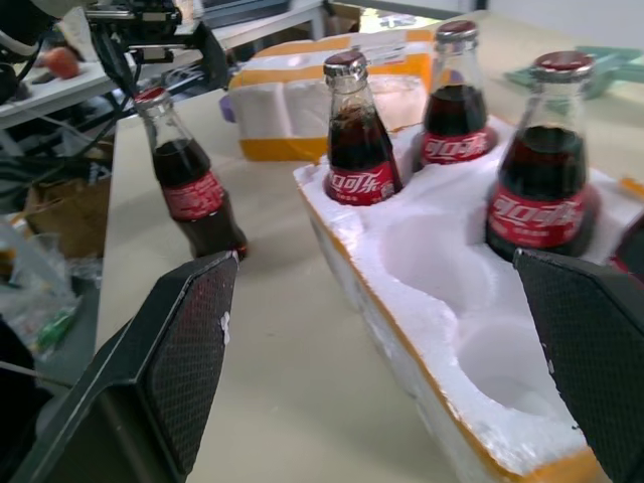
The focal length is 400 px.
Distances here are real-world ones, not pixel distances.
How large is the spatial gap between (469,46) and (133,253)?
38.1 cm

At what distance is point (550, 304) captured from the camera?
0.282 ft

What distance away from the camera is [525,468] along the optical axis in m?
0.139

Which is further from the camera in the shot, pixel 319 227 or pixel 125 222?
pixel 125 222

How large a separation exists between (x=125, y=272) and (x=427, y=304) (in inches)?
13.33

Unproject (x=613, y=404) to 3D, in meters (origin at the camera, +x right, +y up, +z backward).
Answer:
(0.050, -0.028, -0.067)

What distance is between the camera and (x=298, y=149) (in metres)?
0.497

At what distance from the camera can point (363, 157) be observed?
264 mm

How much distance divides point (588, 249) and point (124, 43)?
419mm

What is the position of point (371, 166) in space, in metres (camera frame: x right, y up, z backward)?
(0.036, 0.050, -0.267)

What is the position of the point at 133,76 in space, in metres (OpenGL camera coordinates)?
(-0.181, 0.161, -0.385)

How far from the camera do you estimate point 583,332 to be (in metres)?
0.074

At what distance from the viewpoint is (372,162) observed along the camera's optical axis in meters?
0.266

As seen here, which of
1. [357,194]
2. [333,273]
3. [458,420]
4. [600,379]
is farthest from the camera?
[333,273]

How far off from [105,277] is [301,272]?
219mm

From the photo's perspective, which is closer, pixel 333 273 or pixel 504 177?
pixel 504 177

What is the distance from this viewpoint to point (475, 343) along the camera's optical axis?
0.214 meters

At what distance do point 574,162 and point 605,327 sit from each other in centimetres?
17.6

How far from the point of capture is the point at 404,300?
0.672ft

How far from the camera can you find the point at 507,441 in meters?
0.145

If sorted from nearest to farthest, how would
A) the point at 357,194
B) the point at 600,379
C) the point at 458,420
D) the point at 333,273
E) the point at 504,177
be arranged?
the point at 600,379, the point at 458,420, the point at 504,177, the point at 357,194, the point at 333,273

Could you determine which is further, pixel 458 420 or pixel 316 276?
pixel 316 276

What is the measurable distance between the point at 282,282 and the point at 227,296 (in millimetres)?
272
